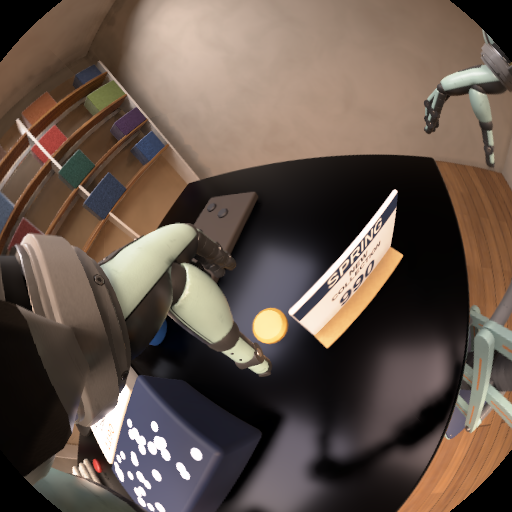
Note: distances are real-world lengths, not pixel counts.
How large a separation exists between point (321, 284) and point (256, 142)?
2172mm

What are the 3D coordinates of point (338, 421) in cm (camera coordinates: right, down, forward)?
(12.8, 25.6, 20.2)

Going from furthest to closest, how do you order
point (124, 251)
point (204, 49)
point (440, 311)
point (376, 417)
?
point (204, 49) → point (440, 311) → point (376, 417) → point (124, 251)

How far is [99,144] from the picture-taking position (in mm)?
1477

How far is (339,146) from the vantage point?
1586 millimetres

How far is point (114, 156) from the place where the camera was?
1655 mm

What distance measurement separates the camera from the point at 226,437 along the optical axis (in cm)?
18.2

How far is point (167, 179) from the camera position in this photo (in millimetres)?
2392

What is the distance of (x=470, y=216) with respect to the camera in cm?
76.7

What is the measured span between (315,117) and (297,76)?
1.427 ft

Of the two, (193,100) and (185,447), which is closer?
(185,447)

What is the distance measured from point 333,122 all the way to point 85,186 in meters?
2.632

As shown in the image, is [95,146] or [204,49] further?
[95,146]

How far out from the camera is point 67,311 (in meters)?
0.026

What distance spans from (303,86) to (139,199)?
7.331 feet

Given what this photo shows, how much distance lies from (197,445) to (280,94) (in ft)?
6.845

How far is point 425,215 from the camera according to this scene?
298 mm

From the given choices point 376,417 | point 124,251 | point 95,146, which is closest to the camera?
point 124,251

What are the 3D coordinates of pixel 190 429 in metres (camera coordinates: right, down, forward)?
(-0.088, 0.234, 0.175)

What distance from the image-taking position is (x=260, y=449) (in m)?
0.217

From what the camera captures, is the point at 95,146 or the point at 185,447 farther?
the point at 95,146

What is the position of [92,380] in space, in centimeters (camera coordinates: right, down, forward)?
(-3.8, 2.9, 2.6)

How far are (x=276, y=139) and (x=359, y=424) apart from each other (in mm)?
2211
